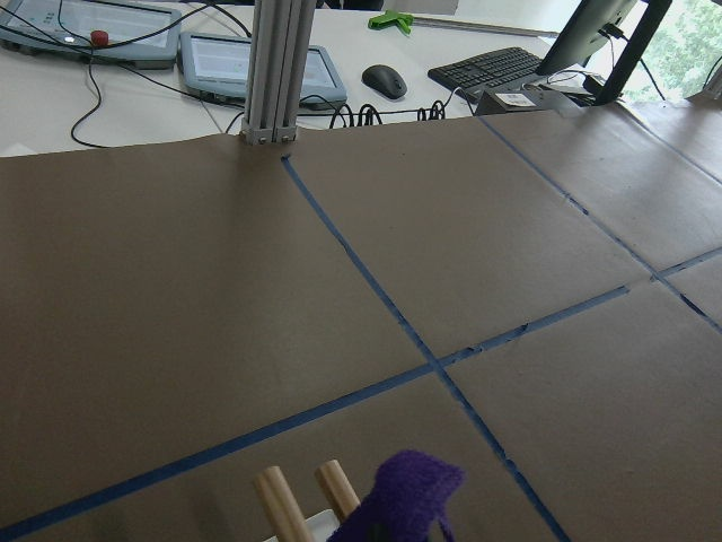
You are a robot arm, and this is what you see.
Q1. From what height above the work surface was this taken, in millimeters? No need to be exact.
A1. 388 millimeters

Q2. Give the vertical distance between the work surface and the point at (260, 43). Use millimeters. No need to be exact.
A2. 136 millimeters

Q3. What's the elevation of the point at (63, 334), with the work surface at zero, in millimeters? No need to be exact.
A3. 0 millimeters

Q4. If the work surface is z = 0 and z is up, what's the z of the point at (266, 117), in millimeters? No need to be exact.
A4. 45 millimeters

